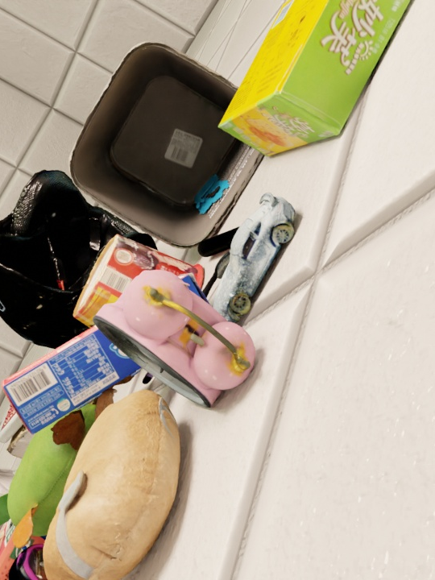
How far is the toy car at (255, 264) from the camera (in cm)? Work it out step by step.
Opposite edges: (286, 199), (220, 313)
True size ~ 11.4 cm
Size in pixels = sqrt((286 - 220)**2 + (313 - 199)**2) = 132 px
Focal length ~ 740 px
Depth = focal length * true size / size in pixels = 740 * 11.4 / 132 = 63.9 cm
